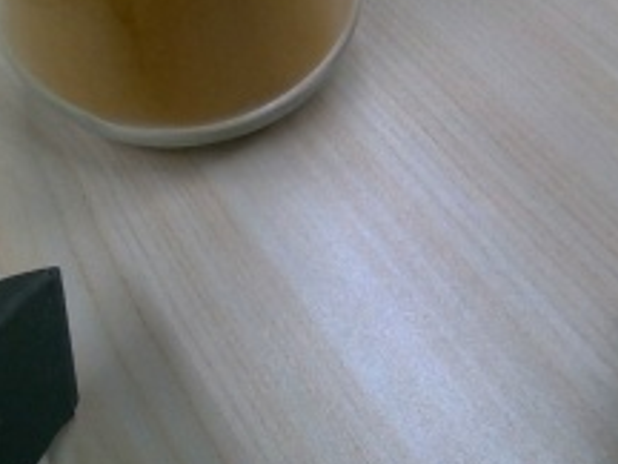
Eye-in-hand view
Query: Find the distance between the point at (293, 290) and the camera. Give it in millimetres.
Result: 122 mm
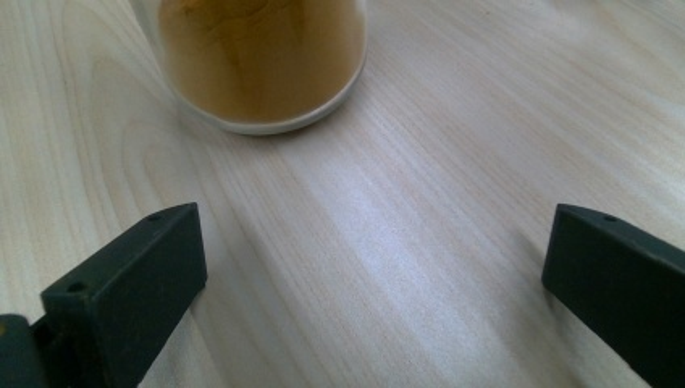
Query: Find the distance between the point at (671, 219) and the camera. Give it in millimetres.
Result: 120 mm
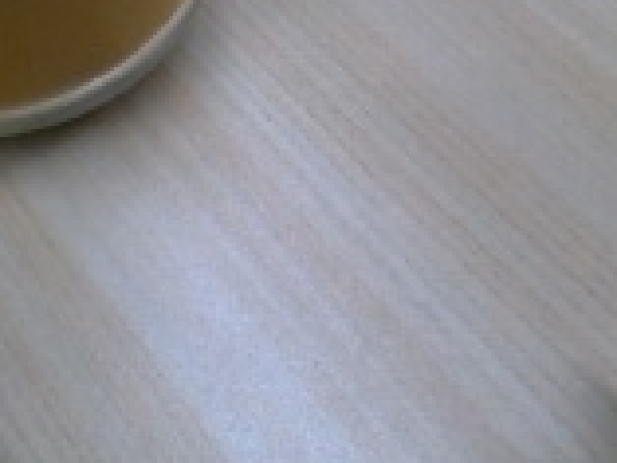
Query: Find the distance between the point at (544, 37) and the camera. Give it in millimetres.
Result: 157 mm
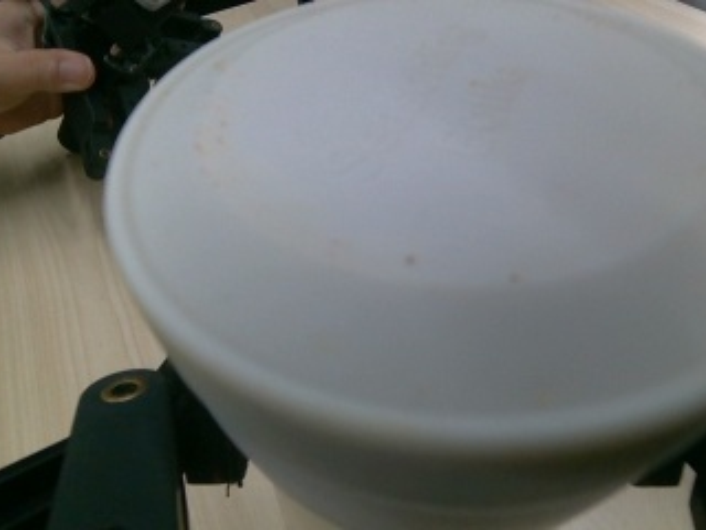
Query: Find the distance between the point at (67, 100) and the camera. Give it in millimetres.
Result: 263 mm
